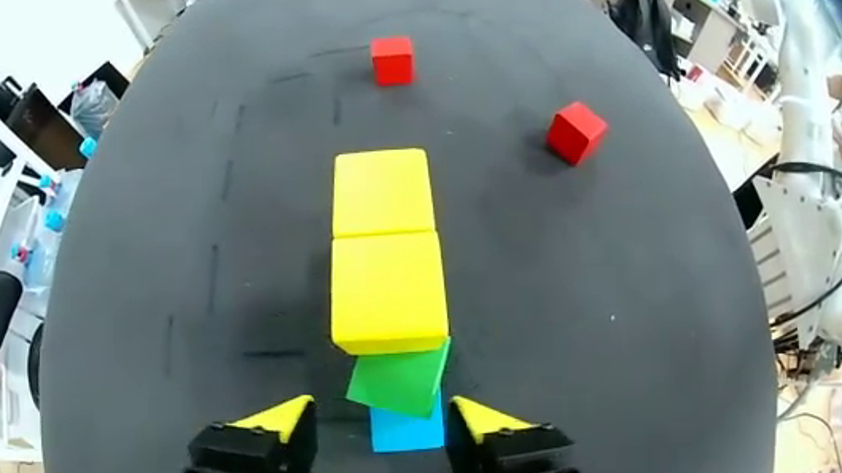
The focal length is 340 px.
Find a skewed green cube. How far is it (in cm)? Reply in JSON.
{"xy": [398, 383], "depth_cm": 10.8}
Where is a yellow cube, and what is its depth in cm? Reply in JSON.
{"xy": [387, 276], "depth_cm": 9.1}
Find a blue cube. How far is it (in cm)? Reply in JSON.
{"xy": [393, 430], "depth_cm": 12.9}
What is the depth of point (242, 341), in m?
0.179
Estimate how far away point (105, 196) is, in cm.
23.3
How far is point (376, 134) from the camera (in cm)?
22.3
